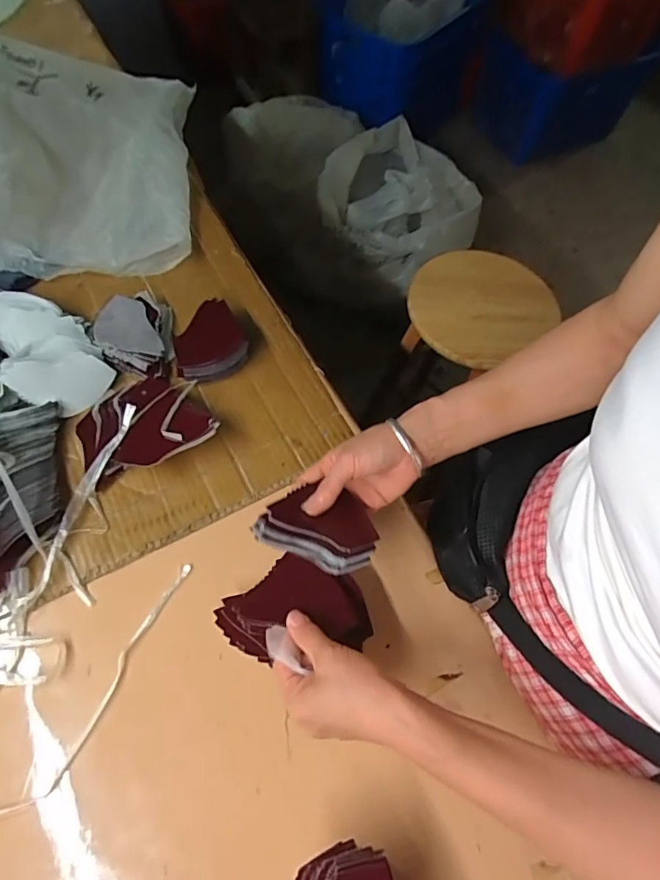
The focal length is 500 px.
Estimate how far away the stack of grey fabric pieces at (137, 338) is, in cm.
60.7
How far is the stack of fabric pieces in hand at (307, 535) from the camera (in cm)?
44.8
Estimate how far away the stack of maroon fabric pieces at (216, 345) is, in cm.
60.6
